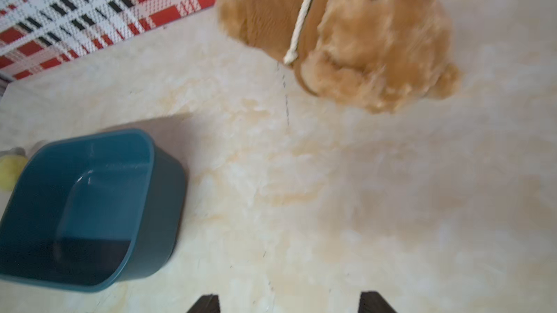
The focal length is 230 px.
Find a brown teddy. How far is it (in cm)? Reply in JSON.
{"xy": [373, 59], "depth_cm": 16.6}
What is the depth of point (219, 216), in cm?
27.9
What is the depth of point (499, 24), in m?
0.243
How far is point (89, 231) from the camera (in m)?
0.342
